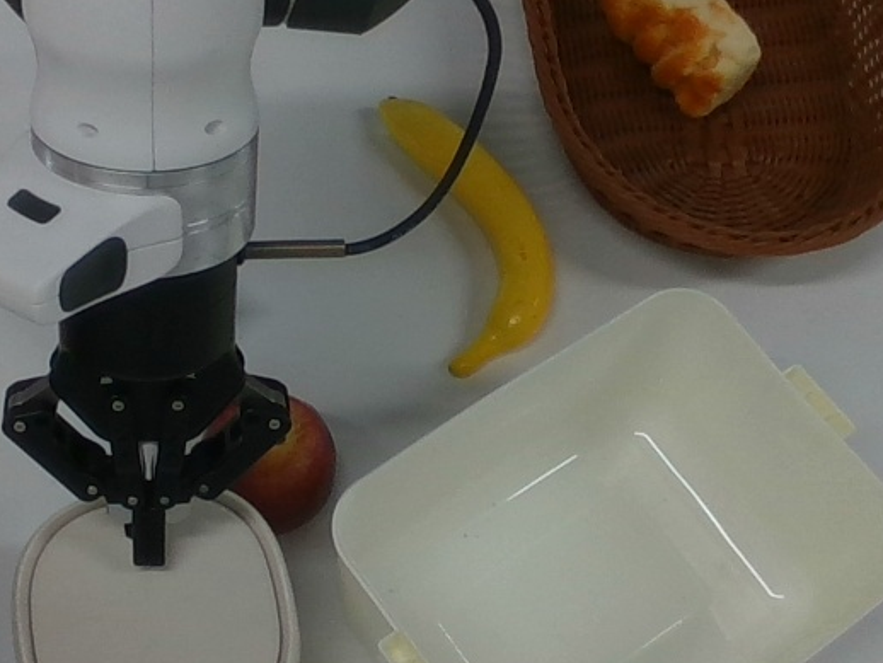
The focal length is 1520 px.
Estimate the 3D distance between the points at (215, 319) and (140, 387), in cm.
5.6
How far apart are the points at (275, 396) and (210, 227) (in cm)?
12.1
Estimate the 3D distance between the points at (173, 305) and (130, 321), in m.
0.018
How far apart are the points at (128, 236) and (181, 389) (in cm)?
11.4
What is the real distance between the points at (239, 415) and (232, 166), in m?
0.141
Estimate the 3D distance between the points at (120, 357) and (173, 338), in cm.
2.3
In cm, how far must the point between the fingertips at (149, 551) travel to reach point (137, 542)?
2.0
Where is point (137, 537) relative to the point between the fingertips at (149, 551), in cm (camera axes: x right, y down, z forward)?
-0.4, -0.9, -2.1
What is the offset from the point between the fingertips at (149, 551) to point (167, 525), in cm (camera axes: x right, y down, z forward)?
1.0, -1.4, -1.9
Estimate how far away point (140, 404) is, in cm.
65.2
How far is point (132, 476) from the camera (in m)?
0.675
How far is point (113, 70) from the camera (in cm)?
52.6
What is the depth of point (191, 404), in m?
0.648
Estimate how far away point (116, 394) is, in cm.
64.4
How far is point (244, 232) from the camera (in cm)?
59.4
